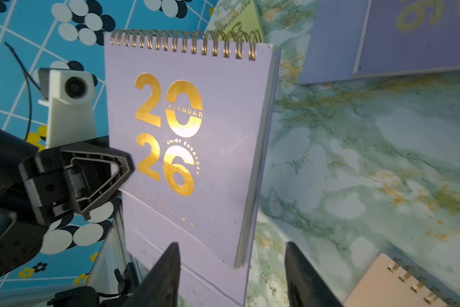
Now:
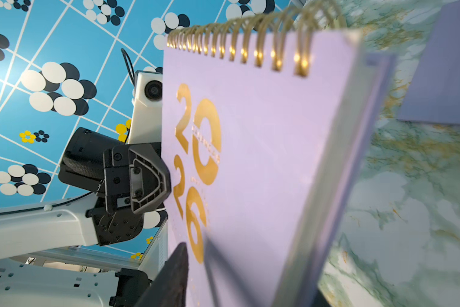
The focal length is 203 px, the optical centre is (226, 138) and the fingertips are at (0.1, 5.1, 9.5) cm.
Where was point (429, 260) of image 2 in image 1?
[328, 186]
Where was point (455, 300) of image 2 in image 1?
[344, 208]
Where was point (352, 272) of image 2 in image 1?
[280, 214]
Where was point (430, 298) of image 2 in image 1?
[330, 213]
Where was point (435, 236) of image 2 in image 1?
[330, 168]
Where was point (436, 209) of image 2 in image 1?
[329, 147]
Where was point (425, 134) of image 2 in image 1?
[319, 92]
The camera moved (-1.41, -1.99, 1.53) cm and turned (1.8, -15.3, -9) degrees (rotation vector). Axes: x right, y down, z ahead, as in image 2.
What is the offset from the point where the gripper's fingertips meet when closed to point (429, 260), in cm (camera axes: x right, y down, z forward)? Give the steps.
Match in image 1: (328, 186)
Lens distortion: small, but non-square pixels can throw off triangulation
Depth ≈ 18.0 cm
Right of the camera ≈ 18.0 cm
Down from the camera ≈ 10.2 cm
From the fingertips = (right, down, depth) − fingertips = (18.0, 10.2, 18.0) − (0.1, 5.1, 9.5) = (17.9, 5.1, 8.5) cm
If I closed now, would that point be between the fingertips? no
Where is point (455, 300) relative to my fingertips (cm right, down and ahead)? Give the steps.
Match in image 1: (344, 208)
Lens distortion: small, but non-square pixels can throw off triangulation
Depth ≈ 16.1 cm
Right of the camera ≈ 18.1 cm
Down from the camera ≈ 12.1 cm
From the fingertips = (right, down, depth) − fingertips = (18.1, 12.1, 16.1) − (0.1, 5.1, 9.5) = (18.0, 7.0, 6.6) cm
If I closed now, would that point be between the fingertips? no
